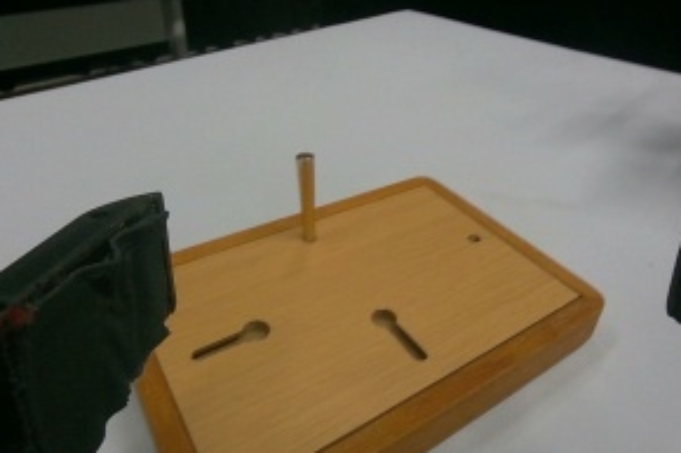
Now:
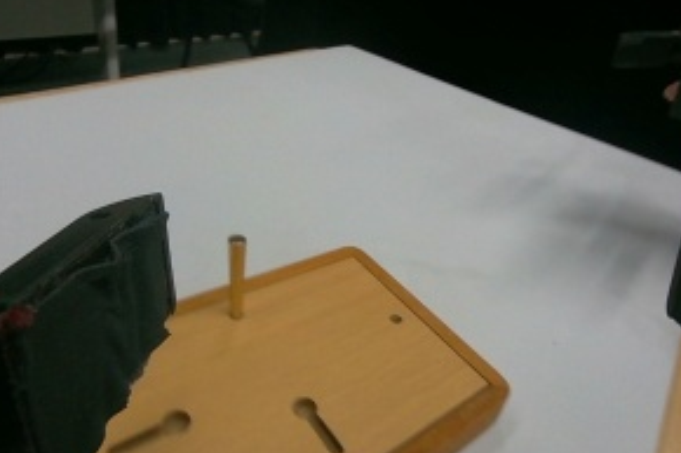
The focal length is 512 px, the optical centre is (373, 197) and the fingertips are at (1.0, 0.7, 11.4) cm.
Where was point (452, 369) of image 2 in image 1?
[538, 282]
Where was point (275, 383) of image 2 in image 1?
[352, 297]
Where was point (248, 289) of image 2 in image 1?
[319, 216]
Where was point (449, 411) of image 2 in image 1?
[538, 321]
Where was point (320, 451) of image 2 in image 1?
[401, 356]
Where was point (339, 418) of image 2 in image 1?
[420, 327]
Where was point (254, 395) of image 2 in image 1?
[331, 307]
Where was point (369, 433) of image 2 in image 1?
[453, 340]
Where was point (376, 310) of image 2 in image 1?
[453, 232]
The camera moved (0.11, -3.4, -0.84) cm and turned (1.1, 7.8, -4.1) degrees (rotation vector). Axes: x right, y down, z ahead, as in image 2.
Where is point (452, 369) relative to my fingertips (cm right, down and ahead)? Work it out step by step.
Same point in image 1: (538, 282)
Lens distortion: small
Corrected for the turn = (538, 282) rotated by (-1.1, -7.8, 4.1) degrees = (458, 298)
Parallax in y = 298 - 369 = -71 px
Pixels from centre = 298 - 197 = 101 px
Depth = (focal length * move down - pixels from centre * move ahead) / parallax = (512 * (-3.4) - 101 * (-0.84)) / (-71) = (-1740.8 - (-84.84)) / (-71) = -1655.96 / (-71) = 23.3 cm
Right of the camera = (x - centre x) * depth / focal length = (452 - 373) * 23.3 / 512 = 3.6 cm
Down from the camera = (y - centre y) * depth / focal length = (369 - 197) * 23.3 / 512 = 7.8 cm
Offset = (right, down, depth) - fingertips = (3.6, 7.8, 23.3) - (1.0, 0.7, 11.4) = (2.6, 7.1, 11.9) cm
Between the fingers? no
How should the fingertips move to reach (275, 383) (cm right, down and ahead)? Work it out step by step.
Same point in image 1: (352, 297)
Lens distortion: small
Corrected for the turn = (352, 297) rotated by (-1.1, -7.8, 4.1) degrees = (274, 305)
Parallax in y = 305 - 383 = -78 px
Pixels from centre = 305 - 197 = 108 px
Depth = (focal length * move down - pixels from centre * move ahead) / parallax = (512 * (-3.4) - 108 * (-0.84)) / (-78) = (-1740.8 - (-90.72)) / (-78) = -1650.08 / (-78) = 21.2 cm
Right of the camera = (x - centre x) * depth / focal length = (275 - 373) * 21.2 / 512 = -4.1 cm
Down from the camera = (y - centre y) * depth / focal length = (383 - 197) * 21.2 / 512 = 7.7 cm
Offset = (right, down, depth) - fingertips = (-4.1, 7.7, 21.2) - (1.0, 0.7, 11.4) = (-5.1, 7.0, 9.8) cm
Between the fingers? no
